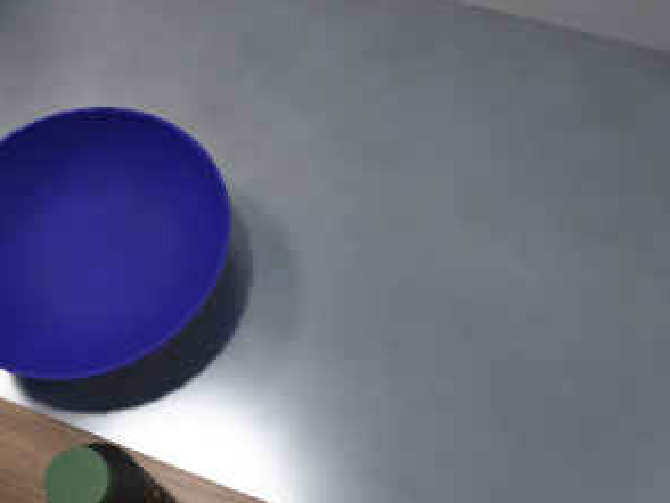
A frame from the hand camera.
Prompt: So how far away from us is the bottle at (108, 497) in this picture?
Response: 304 millimeters

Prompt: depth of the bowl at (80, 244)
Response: 464 millimeters

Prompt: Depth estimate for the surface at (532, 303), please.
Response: 462 millimeters

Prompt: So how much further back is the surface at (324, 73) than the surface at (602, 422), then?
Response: 114 millimeters

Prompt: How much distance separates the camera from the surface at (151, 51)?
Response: 553 millimeters

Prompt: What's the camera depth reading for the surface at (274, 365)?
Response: 435 millimeters

